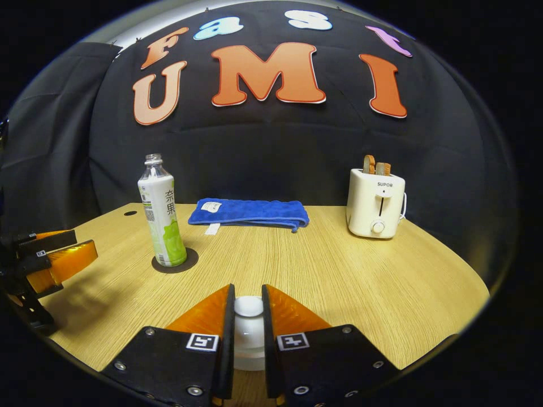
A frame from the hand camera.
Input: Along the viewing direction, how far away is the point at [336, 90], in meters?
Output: 0.475 meters
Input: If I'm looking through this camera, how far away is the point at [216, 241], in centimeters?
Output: 38.0 centimeters
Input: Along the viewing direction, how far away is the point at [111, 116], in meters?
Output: 0.531 meters
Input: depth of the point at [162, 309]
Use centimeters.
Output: 16.1 centimeters
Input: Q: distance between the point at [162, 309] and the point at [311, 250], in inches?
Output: 11.4 inches
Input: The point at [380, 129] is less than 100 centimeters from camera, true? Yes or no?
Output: yes
